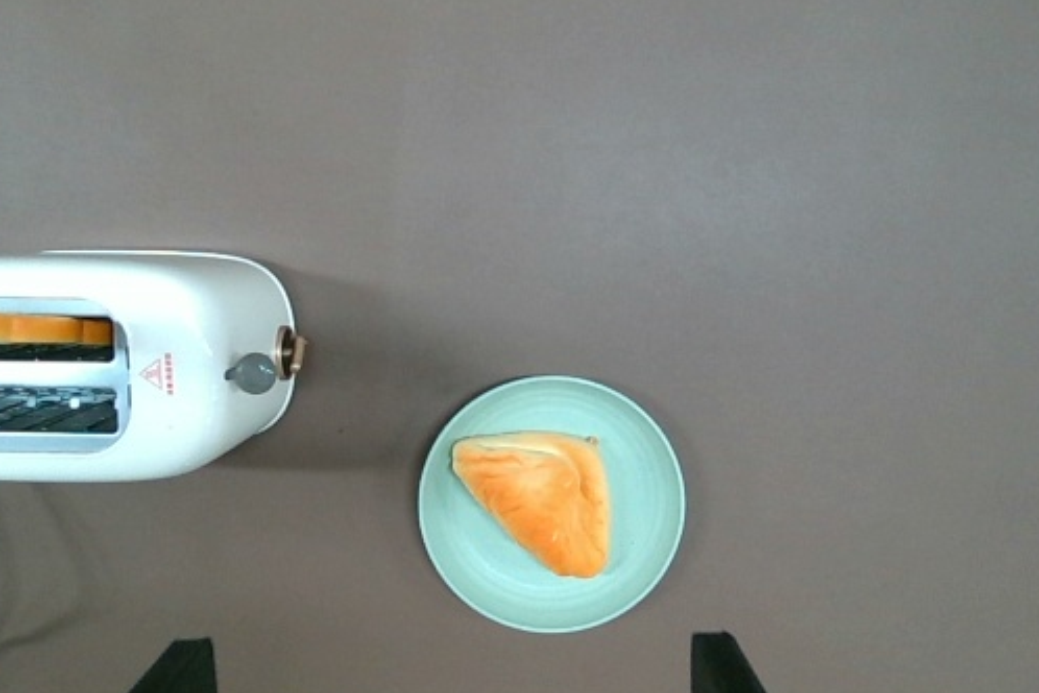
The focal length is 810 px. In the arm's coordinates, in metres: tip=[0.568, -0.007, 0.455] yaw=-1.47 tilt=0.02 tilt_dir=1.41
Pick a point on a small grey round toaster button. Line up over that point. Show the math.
Small grey round toaster button: pixel (253, 374)
Spot straight below the gripper: (515, 348)
Gap right in the picture: about -0.149 m
Gap up in the picture: about 0.005 m (measured parallel to the ground, though from here the point appears below the landing spot)
Picture right, in the arm's axes = (cos(yaw), sin(yaw)) = (cos(-1.47), sin(-1.47)) = (0.101, -0.995)
Picture up, in the arm's axes = (-sin(yaw), cos(yaw)) = (0.995, 0.101)
Move = gap right * picture right + gap up * picture up = -0.149 * (0.101, -0.995) + 0.005 * (0.995, 0.101) = (-0.010, 0.149) m
Goal = tip + move = (0.568, -0.007) + (-0.010, 0.149) = (0.558, 0.142) m
Length of the move = sqrt((-0.010)^2 + 0.149^2) = 0.149 m
Lined up before the move (within 0.02 m)? 0.149 >= 0.02, so no
